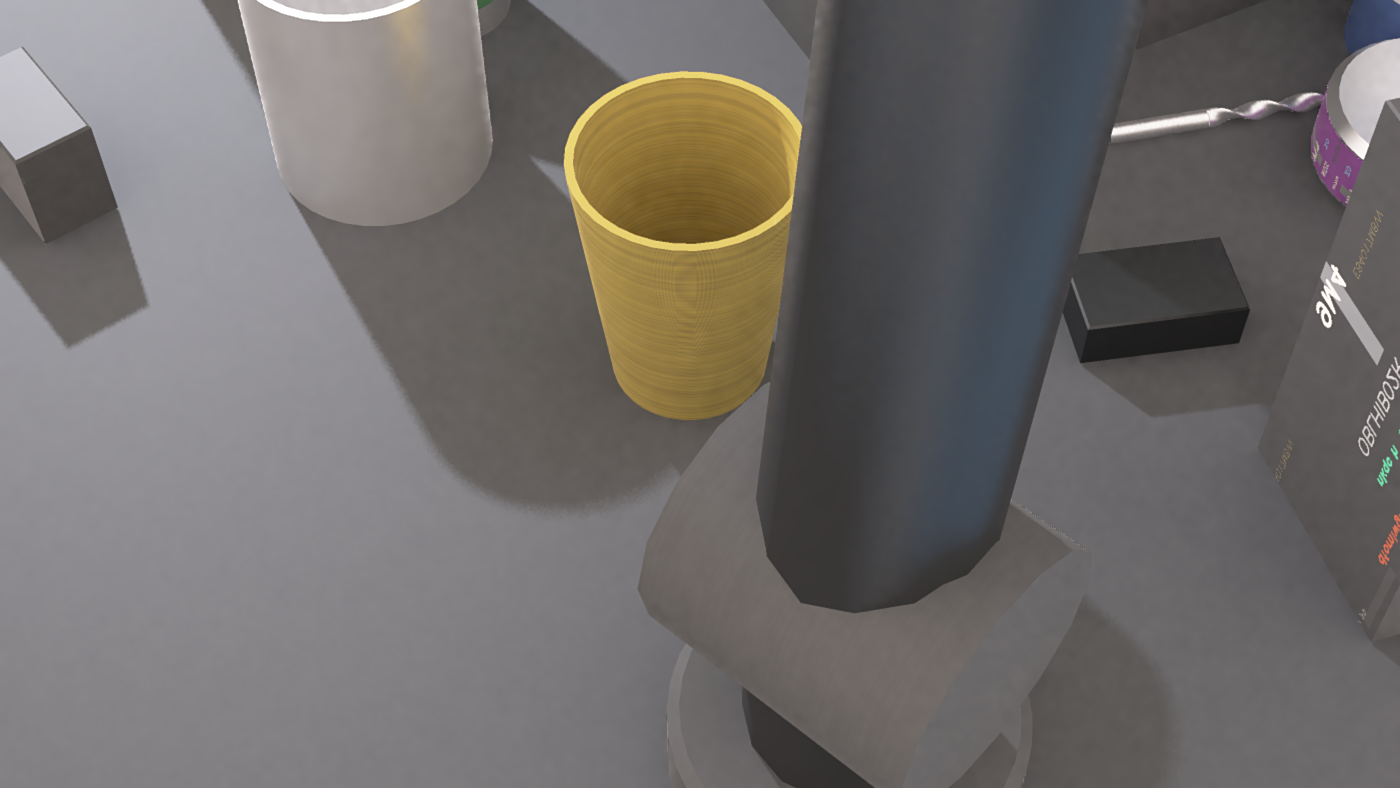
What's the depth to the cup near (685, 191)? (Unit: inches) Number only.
29.1

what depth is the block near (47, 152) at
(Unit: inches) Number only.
30.2

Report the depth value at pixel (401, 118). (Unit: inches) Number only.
30.0

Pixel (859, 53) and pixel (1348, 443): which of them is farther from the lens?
pixel (1348, 443)

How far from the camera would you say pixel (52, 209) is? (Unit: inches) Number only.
31.0

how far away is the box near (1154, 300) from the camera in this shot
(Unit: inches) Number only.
29.6

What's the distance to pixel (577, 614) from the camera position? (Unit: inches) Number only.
27.4

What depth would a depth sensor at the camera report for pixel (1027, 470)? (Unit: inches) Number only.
28.8

